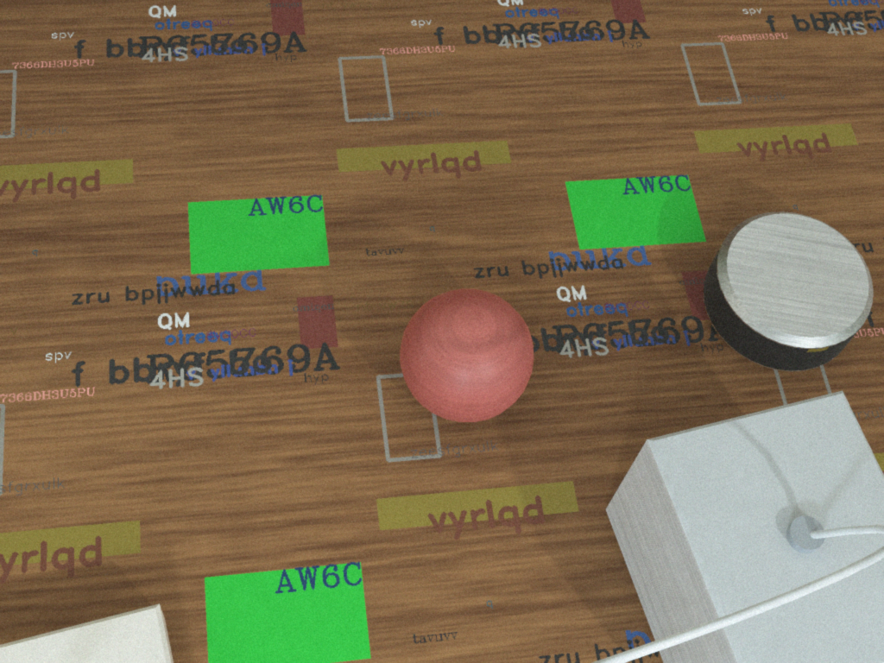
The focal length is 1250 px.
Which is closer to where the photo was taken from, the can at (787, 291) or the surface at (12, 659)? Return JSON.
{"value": "surface at (12, 659)"}
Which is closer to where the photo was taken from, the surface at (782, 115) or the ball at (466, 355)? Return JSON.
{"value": "ball at (466, 355)"}
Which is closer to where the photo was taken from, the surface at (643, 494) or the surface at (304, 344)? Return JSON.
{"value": "surface at (643, 494)"}
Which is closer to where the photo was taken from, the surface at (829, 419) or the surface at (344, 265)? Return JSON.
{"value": "surface at (829, 419)"}
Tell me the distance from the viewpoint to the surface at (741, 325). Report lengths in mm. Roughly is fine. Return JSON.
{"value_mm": 654}
